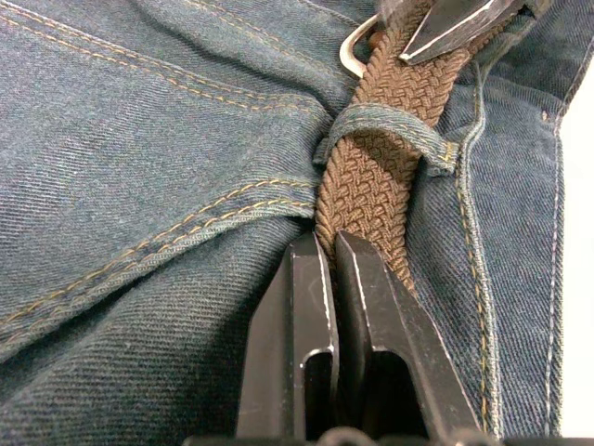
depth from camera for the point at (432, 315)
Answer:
0.094 m
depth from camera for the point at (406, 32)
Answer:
0.119 m
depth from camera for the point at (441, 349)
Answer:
0.061 m
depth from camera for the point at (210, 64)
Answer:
0.127 m
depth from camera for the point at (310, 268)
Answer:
0.072 m
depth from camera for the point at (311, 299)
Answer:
0.066 m
